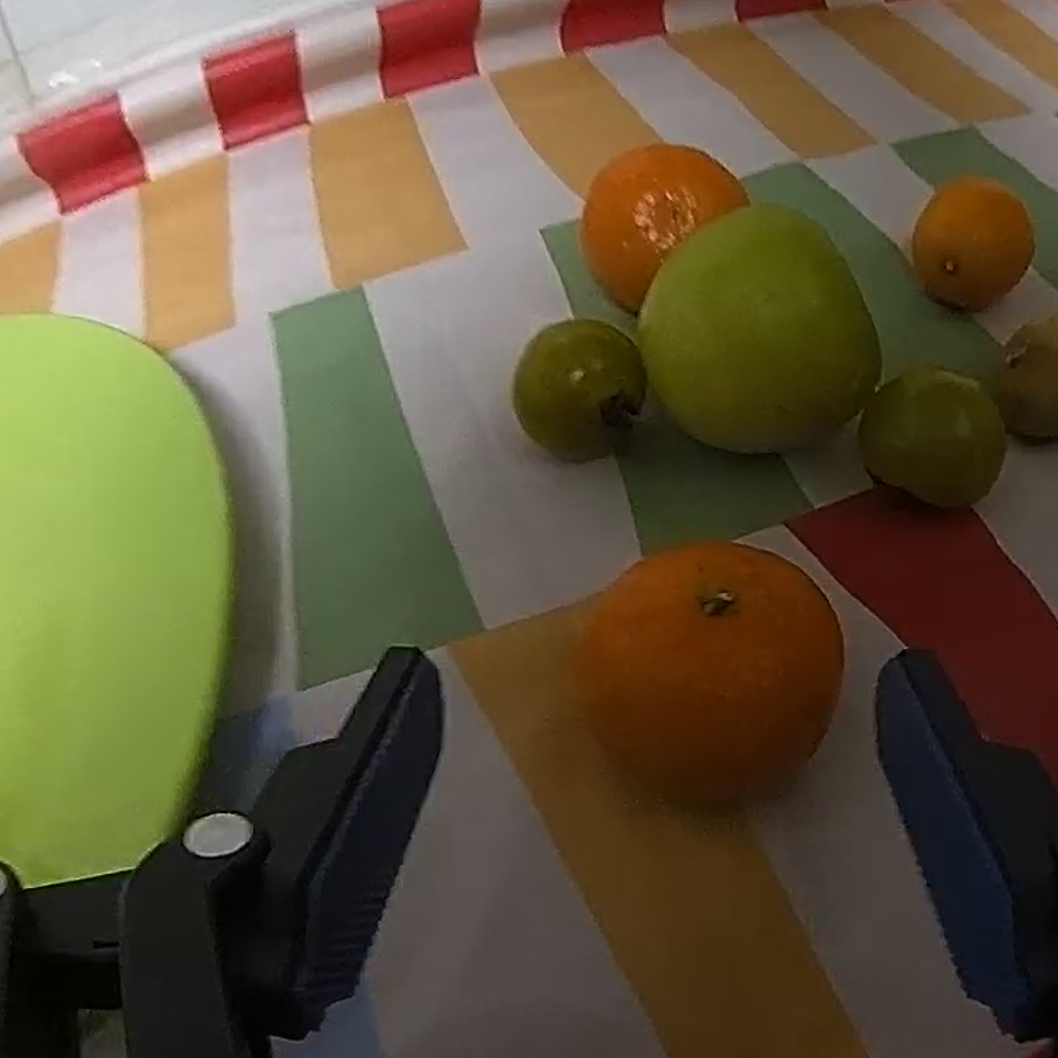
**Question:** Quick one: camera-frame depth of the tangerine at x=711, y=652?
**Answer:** The tangerine at x=711, y=652 lies at roughly 12.2cm from the camera.

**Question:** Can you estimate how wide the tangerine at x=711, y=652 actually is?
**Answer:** The breadth of the tangerine at x=711, y=652 is about 4.0cm.

